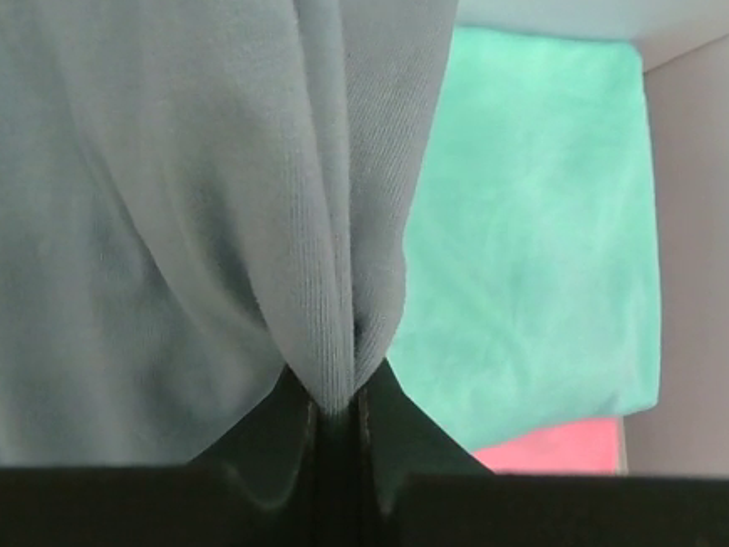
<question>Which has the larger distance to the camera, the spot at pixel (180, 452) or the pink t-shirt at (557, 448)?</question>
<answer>The pink t-shirt at (557, 448) is the farther one.</answer>
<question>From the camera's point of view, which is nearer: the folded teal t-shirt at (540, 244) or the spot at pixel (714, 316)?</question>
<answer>The folded teal t-shirt at (540, 244) is closer to the camera.</answer>
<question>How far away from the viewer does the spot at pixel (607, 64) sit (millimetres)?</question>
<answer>It's about 347 mm away.</answer>
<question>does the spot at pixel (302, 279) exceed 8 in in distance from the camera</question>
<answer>no</answer>
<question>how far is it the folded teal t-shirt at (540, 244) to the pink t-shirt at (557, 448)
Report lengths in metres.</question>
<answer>My estimate is 0.103 m.</answer>
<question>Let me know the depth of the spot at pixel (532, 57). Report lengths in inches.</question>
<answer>Close to 12.8 in.</answer>
